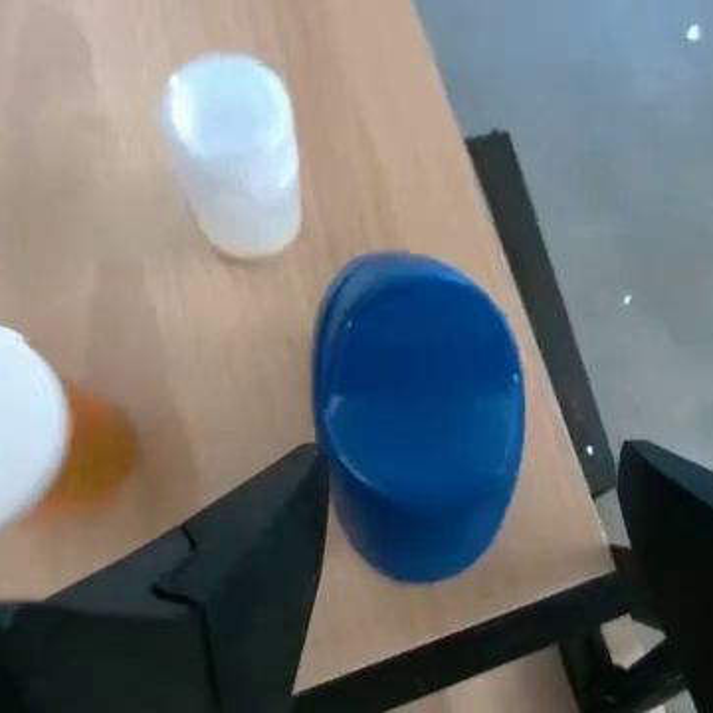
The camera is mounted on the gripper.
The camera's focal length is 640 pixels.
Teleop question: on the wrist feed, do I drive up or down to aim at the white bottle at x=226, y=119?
Up
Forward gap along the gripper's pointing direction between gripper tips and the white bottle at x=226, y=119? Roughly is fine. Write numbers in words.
Sixty-seven millimetres
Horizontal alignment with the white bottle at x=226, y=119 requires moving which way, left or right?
Left
